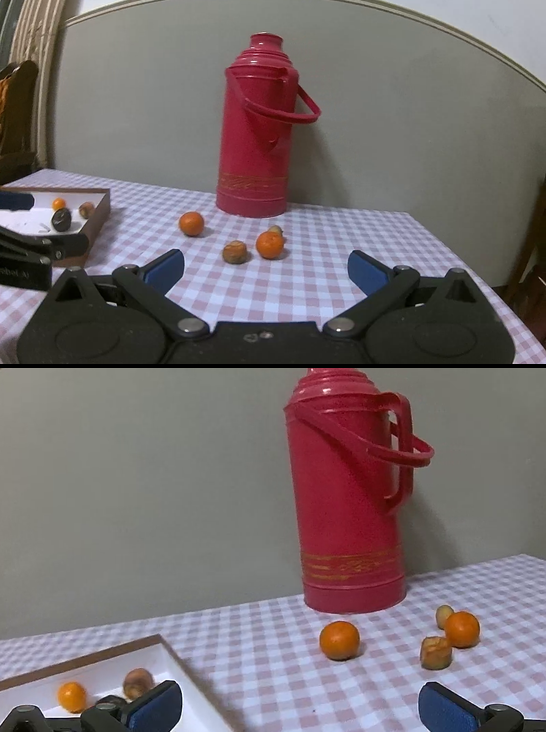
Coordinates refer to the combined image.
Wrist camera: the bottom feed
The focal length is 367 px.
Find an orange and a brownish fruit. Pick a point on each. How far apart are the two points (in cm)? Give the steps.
Orange: at (339, 640), depth ≈ 35.6 cm
Brownish fruit: at (138, 683), depth ≈ 31.2 cm
Difference across the image ≈ 19.4 cm
Depth difference = 35.6 - 31.2 = 4.4 cm
Total distance = √(difference across the image² + depth difference²) = √(19.4² + 4.4²) = 19.9 cm
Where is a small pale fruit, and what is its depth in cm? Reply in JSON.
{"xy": [444, 616], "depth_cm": 39.0}
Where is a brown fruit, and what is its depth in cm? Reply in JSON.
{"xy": [436, 652], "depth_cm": 31.9}
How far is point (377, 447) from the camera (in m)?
0.367
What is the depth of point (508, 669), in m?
0.300
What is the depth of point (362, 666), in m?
0.350
